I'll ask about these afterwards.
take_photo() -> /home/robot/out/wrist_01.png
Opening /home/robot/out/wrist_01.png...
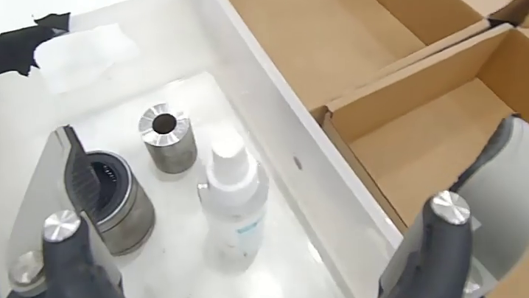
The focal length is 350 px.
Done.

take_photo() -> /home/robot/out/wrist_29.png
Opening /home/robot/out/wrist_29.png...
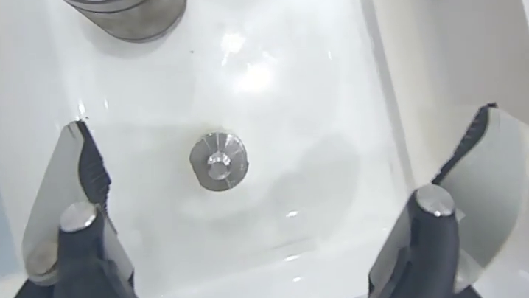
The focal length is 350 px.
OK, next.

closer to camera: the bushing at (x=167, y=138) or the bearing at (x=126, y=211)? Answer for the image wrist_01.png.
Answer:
The bearing.
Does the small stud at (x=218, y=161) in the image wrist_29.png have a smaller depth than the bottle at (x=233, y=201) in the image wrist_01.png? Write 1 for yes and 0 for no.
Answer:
1
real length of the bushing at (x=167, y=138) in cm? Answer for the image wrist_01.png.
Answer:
6.0 cm.
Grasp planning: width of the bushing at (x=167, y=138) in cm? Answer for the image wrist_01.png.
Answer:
3.6 cm.
